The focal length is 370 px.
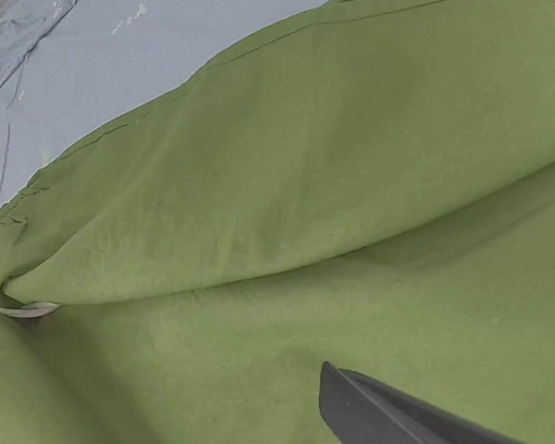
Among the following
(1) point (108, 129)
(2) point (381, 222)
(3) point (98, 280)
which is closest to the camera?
(2) point (381, 222)

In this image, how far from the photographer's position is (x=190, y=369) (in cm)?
20.2

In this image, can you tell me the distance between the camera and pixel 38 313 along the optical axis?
0.258 metres

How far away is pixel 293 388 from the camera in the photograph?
174 mm

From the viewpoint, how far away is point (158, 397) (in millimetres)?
206

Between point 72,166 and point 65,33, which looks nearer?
point 72,166

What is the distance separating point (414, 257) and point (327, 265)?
4.0 centimetres

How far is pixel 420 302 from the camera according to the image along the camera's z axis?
160 millimetres

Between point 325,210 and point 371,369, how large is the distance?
7.2cm

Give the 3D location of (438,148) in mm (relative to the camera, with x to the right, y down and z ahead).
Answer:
(72, -30, 164)

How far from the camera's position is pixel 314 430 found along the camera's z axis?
164 millimetres

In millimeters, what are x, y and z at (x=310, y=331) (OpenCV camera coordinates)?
(17, 51, 179)

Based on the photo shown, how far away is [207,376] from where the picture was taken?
7.72 inches

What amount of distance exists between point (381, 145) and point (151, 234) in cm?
12.7

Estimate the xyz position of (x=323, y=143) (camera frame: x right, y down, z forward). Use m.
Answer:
(0.023, -0.037, 0.184)

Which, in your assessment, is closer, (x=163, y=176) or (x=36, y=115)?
(x=163, y=176)

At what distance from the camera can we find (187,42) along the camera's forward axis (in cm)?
29.7

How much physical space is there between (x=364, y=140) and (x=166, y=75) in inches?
7.99

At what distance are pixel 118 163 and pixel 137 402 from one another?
183mm

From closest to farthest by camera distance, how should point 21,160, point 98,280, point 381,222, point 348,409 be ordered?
point 348,409
point 381,222
point 98,280
point 21,160

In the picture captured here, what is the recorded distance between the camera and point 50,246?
253 millimetres

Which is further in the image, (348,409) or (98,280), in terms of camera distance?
(98,280)

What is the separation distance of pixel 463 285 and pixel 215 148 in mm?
144
